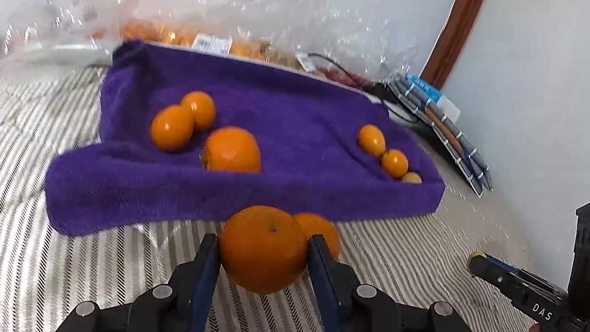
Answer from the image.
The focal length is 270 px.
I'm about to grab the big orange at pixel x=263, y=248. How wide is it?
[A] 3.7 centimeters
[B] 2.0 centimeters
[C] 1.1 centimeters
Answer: A
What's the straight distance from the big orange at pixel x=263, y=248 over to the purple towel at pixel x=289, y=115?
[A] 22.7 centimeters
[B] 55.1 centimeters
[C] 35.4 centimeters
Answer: A
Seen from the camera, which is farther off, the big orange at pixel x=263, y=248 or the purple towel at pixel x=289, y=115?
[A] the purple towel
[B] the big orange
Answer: A
